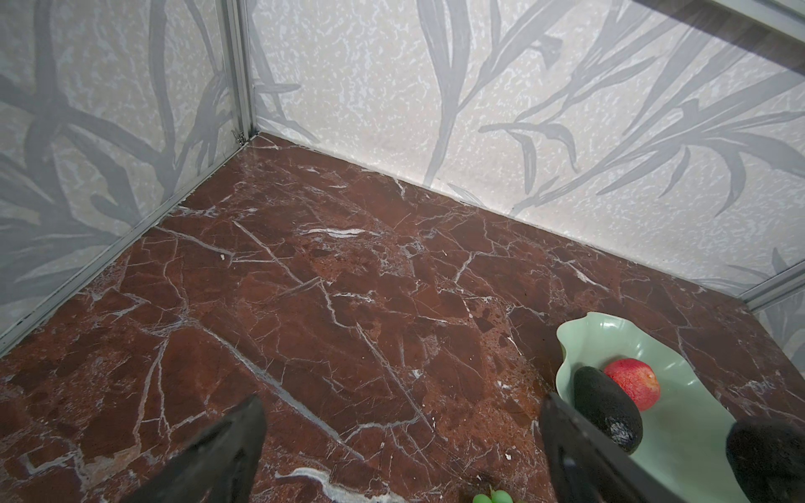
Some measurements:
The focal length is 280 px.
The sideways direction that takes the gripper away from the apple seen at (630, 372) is left.
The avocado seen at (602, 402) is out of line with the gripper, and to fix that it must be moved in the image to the left.
